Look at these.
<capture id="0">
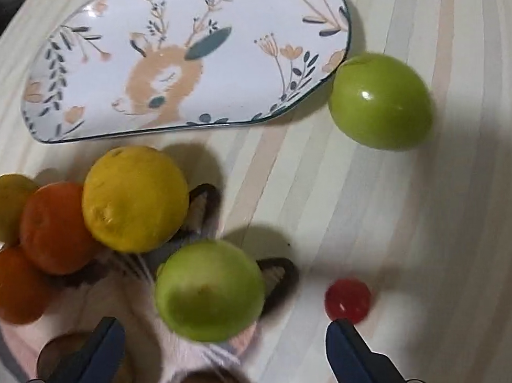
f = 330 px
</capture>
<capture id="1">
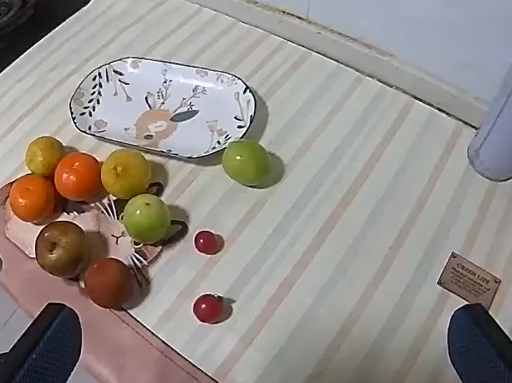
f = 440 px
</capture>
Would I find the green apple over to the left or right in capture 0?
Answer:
right
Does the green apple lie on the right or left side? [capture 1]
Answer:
left
